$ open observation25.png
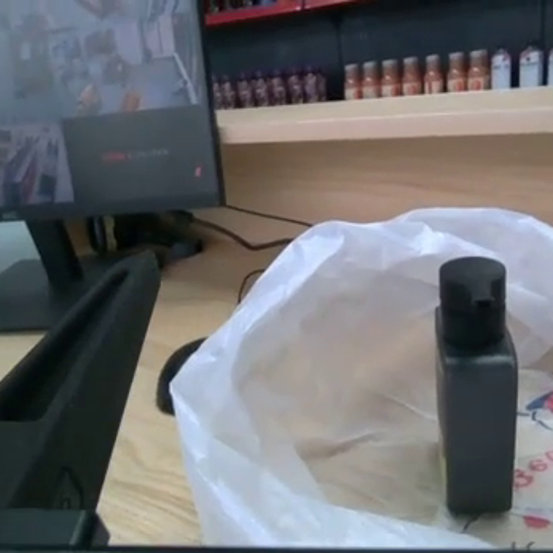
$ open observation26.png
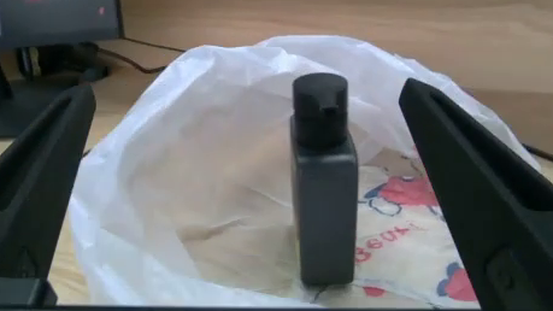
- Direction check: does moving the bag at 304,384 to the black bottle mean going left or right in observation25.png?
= right
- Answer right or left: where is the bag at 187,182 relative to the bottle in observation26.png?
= left
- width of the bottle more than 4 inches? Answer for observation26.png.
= No.
